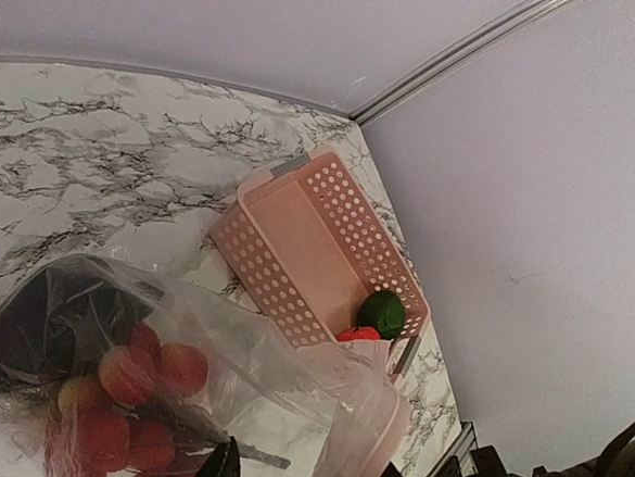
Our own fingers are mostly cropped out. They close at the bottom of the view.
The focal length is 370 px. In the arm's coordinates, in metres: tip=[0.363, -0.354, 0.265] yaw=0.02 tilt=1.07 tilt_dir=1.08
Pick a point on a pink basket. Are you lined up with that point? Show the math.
Pink basket: at (303, 238)
Going straight down, the gripper lands at: (102, 426)
Error right in the picture ≈ 0.231 m
Error up in the picture ≈ 0.262 m
Picture right, in the arm's axes = (cos(yaw), sin(yaw)) = (cos(0.02), sin(0.02)) = (1.000, 0.020)
Picture up, in the arm's axes = (-sin(yaw), cos(yaw)) = (-0.020, 1.000)
Move = error right × picture right + error up × picture up = 0.231 × (1.000, 0.020) + 0.262 × (-0.020, 1.000) = (0.226, 0.267) m
Goal = tip + move = (0.363, -0.354) + (0.226, 0.267) = (0.589, -0.087) m
Length of the move = √(0.226² + 0.267²) = 0.350 m
Lined up (within 0.02 m)? 0.350 ≥ 0.02, so no
